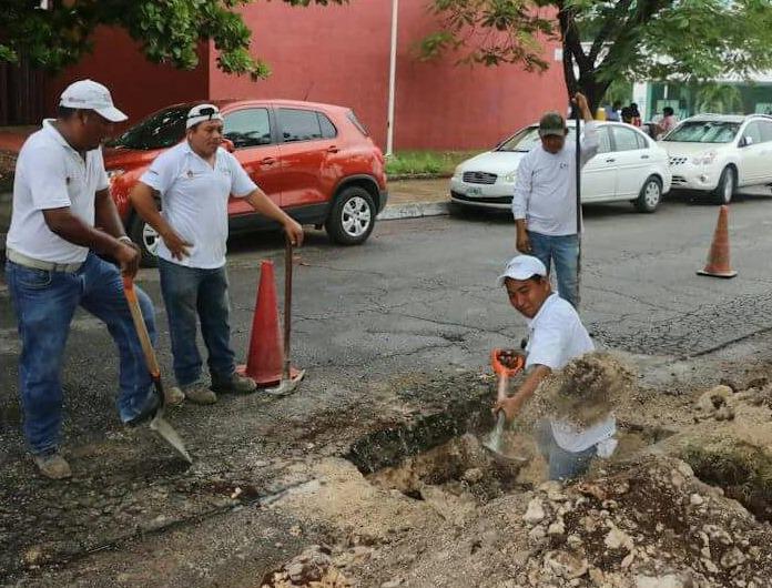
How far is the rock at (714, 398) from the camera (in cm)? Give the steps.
Edges: (695, 408), (732, 389)
Real span: about 26.0 cm
Span in the image = sqrt((732 - 695)^2 + (408 - 389)^2) = 42 px
Focal length: about 900 px
Distance = focal length * real span / span in the image = 900 * 26.0 / 42 = 557.1 cm
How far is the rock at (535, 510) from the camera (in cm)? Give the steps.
Edges: (535, 497), (535, 524)
Real span: about 9.9 cm
Span in the image = 524 - 497 = 27 px
Distance = focal length * real span / span in the image = 900 * 9.9 / 27 = 330.0 cm
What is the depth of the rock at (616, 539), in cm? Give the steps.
Edges: (603, 542), (632, 542)
Real span: about 10.2 cm
Span in the image = 632 - 603 = 29 px
Distance = focal length * real span / span in the image = 900 * 10.2 / 29 = 316.6 cm
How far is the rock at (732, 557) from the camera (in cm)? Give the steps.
Edges: (720, 564), (744, 553)
Real span: about 9.0 cm
Span in the image = sqrt((744 - 720)^2 + (564 - 553)^2) = 26 px
Distance = focal length * real span / span in the image = 900 * 9.0 / 26 = 311.5 cm
